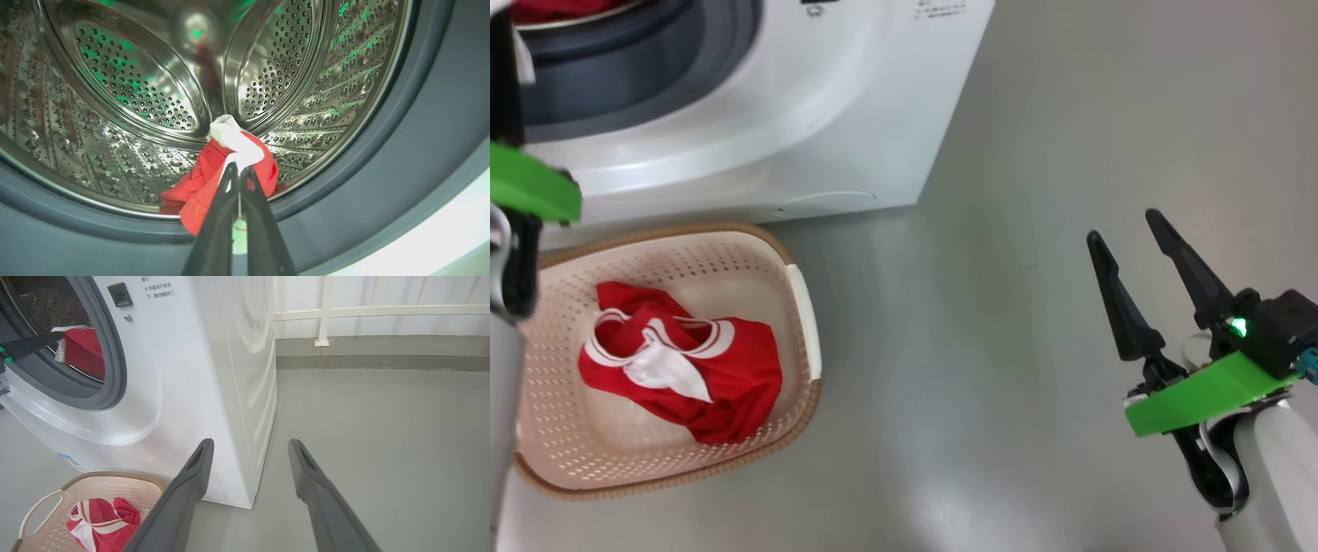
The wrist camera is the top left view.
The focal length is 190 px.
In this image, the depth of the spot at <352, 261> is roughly thirteen centimetres.
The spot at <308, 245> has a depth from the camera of sixteen centimetres.
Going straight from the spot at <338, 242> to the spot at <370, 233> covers three centimetres.
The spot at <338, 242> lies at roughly fourteen centimetres from the camera.
